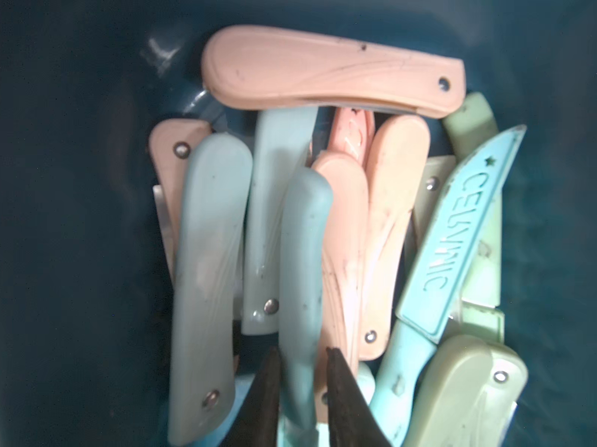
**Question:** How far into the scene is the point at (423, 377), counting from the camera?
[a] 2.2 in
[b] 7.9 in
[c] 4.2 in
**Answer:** c

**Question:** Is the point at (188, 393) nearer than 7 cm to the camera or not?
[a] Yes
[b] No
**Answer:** b

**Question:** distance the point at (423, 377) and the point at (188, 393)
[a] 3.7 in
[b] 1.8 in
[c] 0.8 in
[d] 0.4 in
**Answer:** a

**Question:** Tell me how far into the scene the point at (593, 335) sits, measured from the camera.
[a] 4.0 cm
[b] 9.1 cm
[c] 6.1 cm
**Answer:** b

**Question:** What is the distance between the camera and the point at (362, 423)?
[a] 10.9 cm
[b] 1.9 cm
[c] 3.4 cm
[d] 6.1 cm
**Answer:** d

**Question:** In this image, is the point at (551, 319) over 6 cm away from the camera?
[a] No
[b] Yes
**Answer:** b

